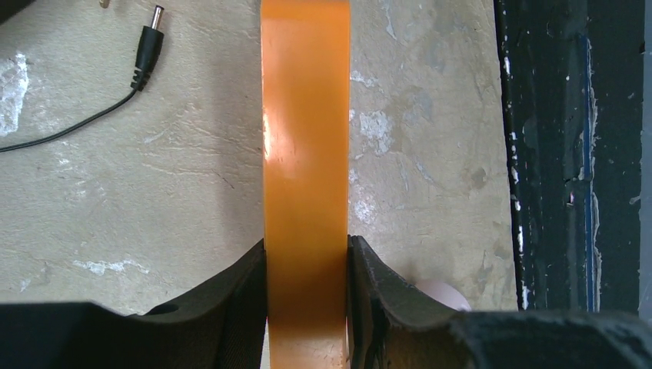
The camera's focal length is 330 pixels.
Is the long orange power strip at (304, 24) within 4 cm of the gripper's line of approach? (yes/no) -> No
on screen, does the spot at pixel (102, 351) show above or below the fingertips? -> Below
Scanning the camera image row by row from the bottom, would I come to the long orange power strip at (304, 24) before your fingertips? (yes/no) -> No
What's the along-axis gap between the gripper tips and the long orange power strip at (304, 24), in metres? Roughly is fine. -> 0.03
